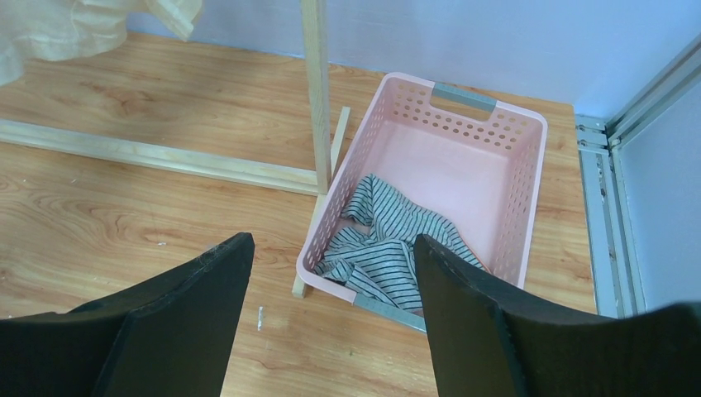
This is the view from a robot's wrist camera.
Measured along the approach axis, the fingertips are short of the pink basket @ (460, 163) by 27.4 cm.
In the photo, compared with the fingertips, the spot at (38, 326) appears lower.
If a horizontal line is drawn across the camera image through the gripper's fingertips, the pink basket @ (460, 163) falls above it.
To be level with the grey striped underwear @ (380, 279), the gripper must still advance 8.4 cm.
